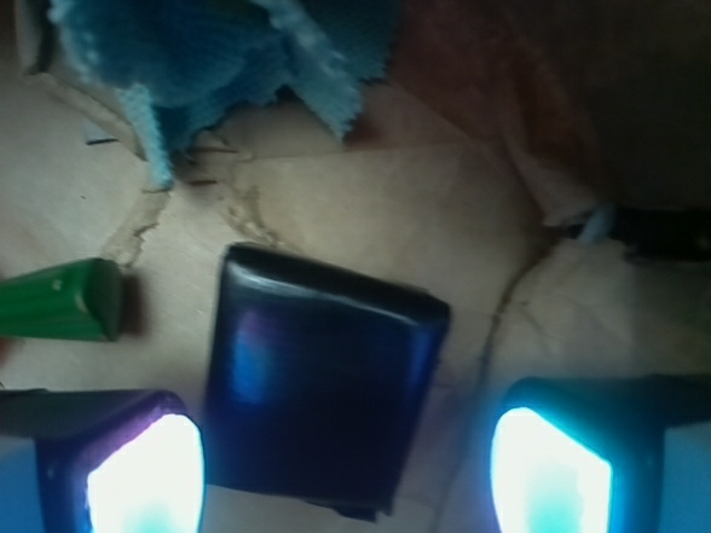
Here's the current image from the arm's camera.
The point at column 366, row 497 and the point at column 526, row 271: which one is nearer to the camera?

the point at column 366, row 497

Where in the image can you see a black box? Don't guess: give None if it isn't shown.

column 322, row 380

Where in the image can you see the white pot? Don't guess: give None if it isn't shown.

None

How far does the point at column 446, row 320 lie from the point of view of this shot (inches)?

2.9 inches

